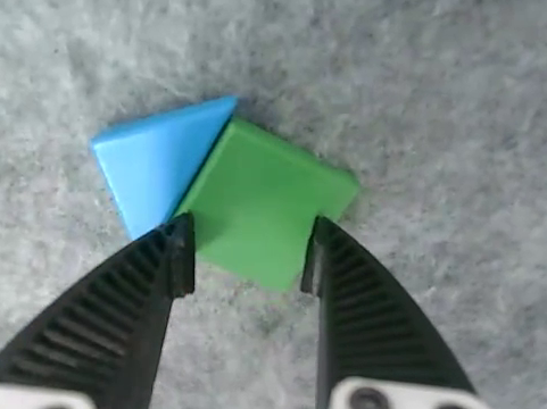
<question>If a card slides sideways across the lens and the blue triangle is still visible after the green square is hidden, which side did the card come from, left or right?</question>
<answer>Right</answer>
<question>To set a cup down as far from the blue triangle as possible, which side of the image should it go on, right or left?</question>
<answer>Right</answer>
